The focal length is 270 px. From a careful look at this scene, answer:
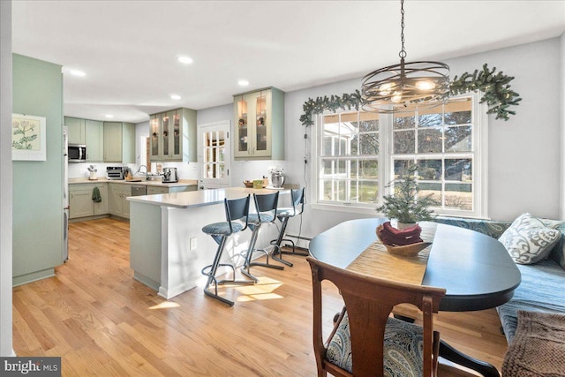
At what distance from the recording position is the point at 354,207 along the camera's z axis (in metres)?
3.70

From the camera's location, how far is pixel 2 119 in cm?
141

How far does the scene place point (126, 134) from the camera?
686 cm

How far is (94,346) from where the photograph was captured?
72.5 inches

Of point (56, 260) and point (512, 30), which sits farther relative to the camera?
point (56, 260)

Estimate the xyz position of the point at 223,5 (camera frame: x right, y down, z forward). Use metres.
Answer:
(-0.44, -1.38, 2.04)

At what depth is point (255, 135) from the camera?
4262 millimetres

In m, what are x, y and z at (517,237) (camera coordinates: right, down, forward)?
(1.94, 0.40, 2.24)

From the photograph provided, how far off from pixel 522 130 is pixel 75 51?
456 cm

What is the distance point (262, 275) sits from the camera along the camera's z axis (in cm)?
312

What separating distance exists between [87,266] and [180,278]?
1.56 meters

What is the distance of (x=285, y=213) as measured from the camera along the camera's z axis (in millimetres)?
3375

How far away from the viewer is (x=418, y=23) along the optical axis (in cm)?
227

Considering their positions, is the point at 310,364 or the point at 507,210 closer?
the point at 310,364

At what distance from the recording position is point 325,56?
2.96 meters

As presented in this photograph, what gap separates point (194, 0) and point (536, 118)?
3206 mm

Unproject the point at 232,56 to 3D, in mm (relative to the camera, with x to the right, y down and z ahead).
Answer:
(-540, -1434, 2939)

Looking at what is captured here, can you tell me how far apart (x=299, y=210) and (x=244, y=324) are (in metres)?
1.80

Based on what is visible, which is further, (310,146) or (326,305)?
(310,146)

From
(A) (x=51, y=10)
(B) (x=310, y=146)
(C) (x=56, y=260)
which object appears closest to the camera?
(A) (x=51, y=10)

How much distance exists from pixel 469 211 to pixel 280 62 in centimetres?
269

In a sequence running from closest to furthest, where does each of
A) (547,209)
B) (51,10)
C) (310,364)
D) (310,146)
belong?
(310,364) < (51,10) < (547,209) < (310,146)

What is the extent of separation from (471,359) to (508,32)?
2.71 metres
